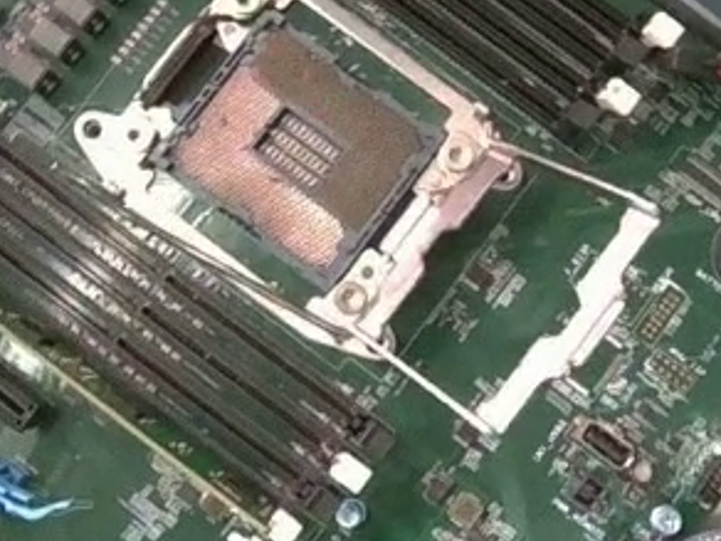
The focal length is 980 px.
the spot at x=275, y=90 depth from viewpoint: 26.1 centimetres
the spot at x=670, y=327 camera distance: 25.2 centimetres
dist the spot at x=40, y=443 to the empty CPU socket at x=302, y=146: 10.3 centimetres
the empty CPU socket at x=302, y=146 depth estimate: 26.0 centimetres
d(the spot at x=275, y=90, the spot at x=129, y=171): 4.4 centimetres
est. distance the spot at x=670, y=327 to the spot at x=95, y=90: 16.5 centimetres
